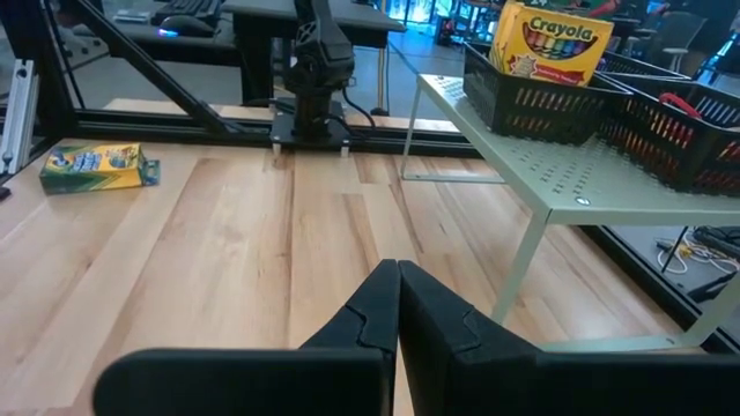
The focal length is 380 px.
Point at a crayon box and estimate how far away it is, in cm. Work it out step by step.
Position in the image: (548, 47)
Opposite edges: (496, 34), (600, 57)
Span in the image = sqrt((600 - 496)**2 + (57 - 34)**2) = 107 px
Real span ~ 9.1 cm
Distance from the camera = focal length * real span / span in the image = 380 * 9.1 / 107 = 32.3 cm
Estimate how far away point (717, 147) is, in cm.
24.8
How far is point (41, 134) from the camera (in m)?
0.525
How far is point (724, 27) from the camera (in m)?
3.170
